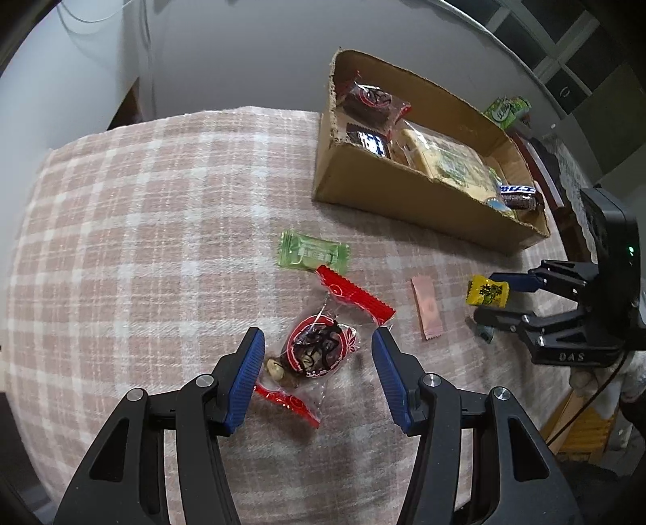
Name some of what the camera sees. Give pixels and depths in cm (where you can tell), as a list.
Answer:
- cardboard box (403, 194): 15.8 cm
- wooden stool (585, 428)
- red-and-clear wrapped snack (318, 351)
- pink sachet (426, 306): 17.6 cm
- pink-and-white checked cloth (141, 222): 14.2 cm
- green candy (313, 252): 16.6 cm

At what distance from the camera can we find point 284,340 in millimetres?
146

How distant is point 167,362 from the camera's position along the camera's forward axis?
0.397 ft

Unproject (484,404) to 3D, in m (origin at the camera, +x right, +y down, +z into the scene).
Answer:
(0.056, 0.046, 0.061)

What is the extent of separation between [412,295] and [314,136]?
163 millimetres

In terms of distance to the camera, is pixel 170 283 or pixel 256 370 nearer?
pixel 256 370

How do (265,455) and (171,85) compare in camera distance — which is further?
(171,85)

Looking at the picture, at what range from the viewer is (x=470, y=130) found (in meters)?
0.247

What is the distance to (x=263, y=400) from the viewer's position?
0.424 ft

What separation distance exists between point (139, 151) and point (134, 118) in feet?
1.739

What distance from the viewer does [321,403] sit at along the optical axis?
13.1cm

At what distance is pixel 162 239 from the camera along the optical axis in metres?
0.144

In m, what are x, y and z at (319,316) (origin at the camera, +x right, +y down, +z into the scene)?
(0.001, 0.025, 0.130)

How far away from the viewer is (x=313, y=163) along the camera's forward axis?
195 millimetres

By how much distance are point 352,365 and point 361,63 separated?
283mm

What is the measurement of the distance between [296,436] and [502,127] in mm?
1020

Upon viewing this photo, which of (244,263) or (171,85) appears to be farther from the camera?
(171,85)

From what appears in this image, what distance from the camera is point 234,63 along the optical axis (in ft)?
1.388
